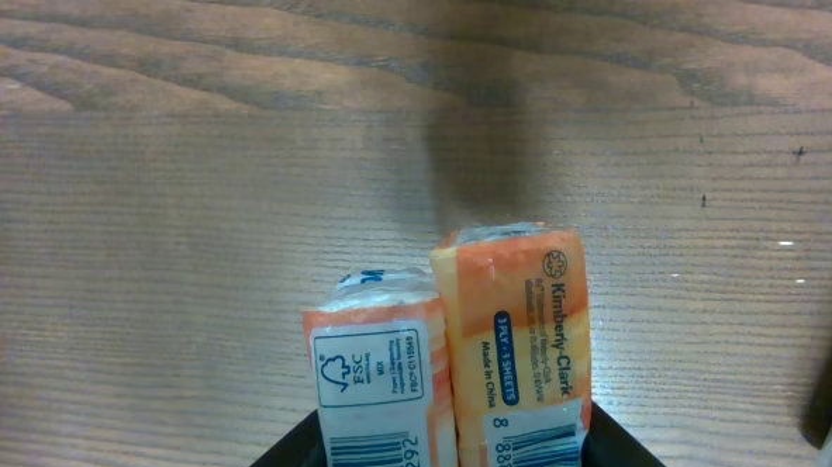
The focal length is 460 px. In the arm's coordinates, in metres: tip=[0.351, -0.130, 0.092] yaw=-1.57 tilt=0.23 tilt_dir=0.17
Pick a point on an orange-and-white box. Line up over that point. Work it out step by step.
Orange-and-white box: at (373, 331)
Spot straight below the gripper: (448, 415)
Error right in the image ≈ -0.011 m
Error up in the image ≈ 0.027 m
Image right, in the arm's axes = (cos(yaw), sin(yaw)) = (cos(-1.57), sin(-1.57)) = (0.001, -1.000)
Image up, in the arm's axes = (-sin(yaw), cos(yaw)) = (1.000, 0.001)
Move = error right * image right + error up * image up = -0.011 * (0.001, -1.000) + 0.027 * (1.000, 0.001) = (0.027, 0.011) m
New position = tip + move = (0.351, -0.130) + (0.027, 0.011) = (0.378, -0.119) m
Distance to move = sqrt(0.027^2 + 0.011^2) = 0.029 m
Lined up already (within 0.02 m)? 0.029 >= 0.02, so no
